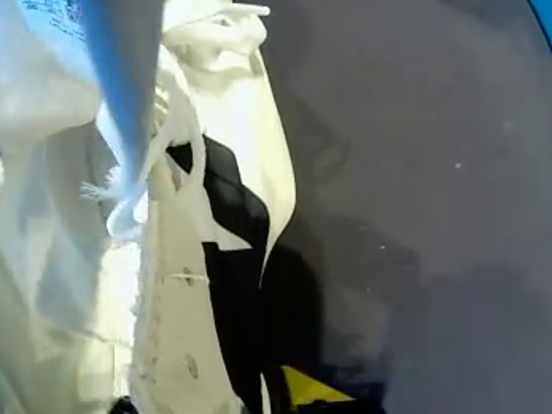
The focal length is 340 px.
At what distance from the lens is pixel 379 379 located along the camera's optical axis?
14.9cm

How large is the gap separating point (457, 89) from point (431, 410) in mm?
192

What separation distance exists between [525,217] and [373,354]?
0.133 metres

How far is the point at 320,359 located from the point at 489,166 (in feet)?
0.495

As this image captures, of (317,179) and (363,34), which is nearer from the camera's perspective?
(317,179)

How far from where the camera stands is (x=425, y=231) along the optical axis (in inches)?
6.49

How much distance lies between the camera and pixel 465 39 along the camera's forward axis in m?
0.195

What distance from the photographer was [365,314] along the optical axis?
0.155m

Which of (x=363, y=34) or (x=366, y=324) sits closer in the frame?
(x=366, y=324)

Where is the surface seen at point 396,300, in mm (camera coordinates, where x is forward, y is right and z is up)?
(157, 62, -45)

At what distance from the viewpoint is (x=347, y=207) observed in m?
0.164

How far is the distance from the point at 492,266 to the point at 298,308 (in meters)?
0.118

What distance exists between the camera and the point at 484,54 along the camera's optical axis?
19.4cm

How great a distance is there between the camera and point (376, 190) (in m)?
0.167

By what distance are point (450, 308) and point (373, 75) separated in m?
0.137

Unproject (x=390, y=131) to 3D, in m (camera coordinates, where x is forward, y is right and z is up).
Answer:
(0.174, 0.063, 0.042)

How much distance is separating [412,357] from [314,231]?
0.085 metres

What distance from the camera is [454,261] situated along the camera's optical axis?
0.163 metres

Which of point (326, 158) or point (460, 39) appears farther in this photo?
point (460, 39)

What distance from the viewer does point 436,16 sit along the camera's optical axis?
197 mm

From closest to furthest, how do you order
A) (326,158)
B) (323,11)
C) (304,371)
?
(304,371) → (326,158) → (323,11)

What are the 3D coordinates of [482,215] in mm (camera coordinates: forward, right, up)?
(169, 121, -2)

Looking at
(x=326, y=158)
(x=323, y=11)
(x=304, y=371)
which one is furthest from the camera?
(x=323, y=11)
